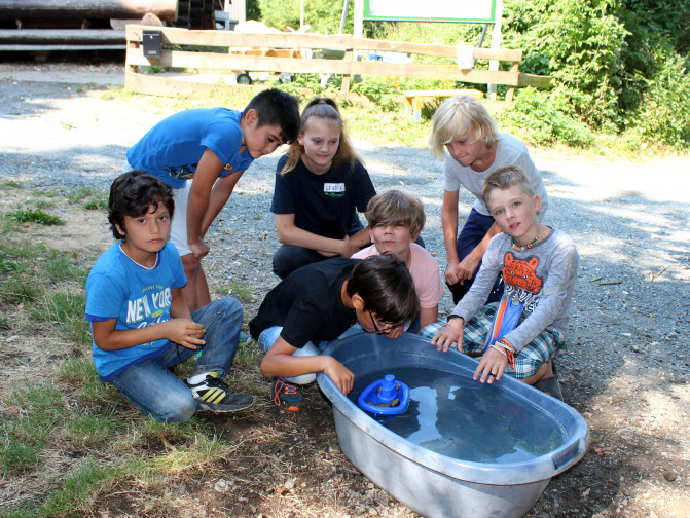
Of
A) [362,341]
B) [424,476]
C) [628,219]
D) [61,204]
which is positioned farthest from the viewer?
[628,219]

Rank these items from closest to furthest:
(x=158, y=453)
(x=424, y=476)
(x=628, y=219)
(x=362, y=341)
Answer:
1. (x=424, y=476)
2. (x=158, y=453)
3. (x=362, y=341)
4. (x=628, y=219)

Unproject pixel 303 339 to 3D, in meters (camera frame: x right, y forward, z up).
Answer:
(-0.16, 2.34, -0.31)

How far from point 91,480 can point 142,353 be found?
528mm

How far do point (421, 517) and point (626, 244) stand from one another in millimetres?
3801

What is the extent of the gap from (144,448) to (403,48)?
8245 mm

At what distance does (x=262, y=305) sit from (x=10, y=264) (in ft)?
5.50

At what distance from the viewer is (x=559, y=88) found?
9.45 meters

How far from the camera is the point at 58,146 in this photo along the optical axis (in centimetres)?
643

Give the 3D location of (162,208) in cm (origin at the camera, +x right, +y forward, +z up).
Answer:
(-68, 229, 19)

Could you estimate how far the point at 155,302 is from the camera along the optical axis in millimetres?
2432

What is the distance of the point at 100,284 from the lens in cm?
219

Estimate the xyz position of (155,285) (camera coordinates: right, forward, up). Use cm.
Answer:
(-74, 241, -10)

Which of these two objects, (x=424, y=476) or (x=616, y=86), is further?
(x=616, y=86)

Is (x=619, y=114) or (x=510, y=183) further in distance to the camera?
(x=619, y=114)

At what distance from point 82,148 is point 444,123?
15.7 ft

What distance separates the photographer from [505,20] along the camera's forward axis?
10.6 meters

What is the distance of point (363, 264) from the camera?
2.27 meters

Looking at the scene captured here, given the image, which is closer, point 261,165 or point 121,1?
point 261,165

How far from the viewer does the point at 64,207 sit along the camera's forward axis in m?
4.65

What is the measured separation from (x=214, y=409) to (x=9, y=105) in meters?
7.34

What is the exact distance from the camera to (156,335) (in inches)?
89.3

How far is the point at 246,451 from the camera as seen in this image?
7.57 feet
